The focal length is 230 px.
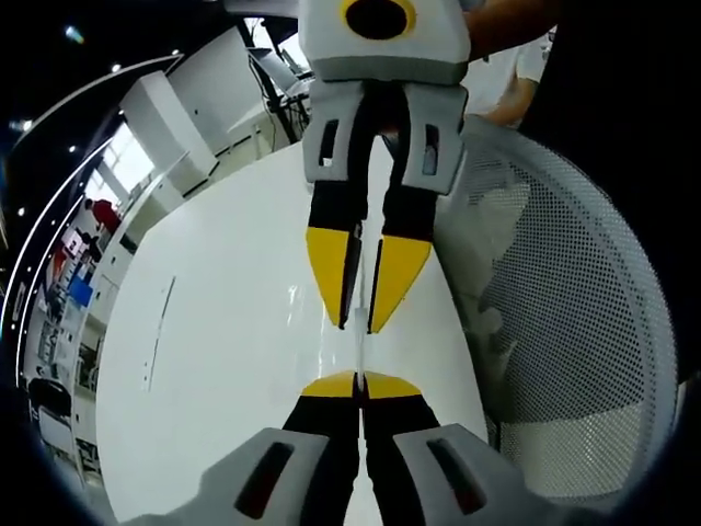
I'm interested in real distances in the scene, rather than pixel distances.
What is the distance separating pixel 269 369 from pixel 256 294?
0.12 metres

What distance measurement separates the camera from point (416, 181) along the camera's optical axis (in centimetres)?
9.4

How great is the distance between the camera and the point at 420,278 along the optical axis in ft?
0.89

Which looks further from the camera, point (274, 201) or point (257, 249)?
point (274, 201)

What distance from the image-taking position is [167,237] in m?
0.63

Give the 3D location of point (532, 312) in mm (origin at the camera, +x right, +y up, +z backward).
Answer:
(163, -45, -168)

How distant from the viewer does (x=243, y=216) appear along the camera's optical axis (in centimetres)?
48.7

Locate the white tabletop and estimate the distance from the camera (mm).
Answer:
(220, 362), 280 mm

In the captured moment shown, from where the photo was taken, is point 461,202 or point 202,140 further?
point 202,140

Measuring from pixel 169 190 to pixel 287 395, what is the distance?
129.79 inches

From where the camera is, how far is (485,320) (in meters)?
0.22

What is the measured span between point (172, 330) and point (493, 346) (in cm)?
54.6

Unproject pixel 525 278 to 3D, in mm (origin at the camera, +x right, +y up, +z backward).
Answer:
(159, -14, -179)

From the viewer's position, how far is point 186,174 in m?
2.88

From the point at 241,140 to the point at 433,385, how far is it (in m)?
4.94

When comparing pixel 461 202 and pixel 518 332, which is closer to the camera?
pixel 518 332

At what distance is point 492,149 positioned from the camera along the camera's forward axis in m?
0.19

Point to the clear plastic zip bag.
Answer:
(359, 347)

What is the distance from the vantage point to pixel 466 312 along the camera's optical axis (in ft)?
0.81
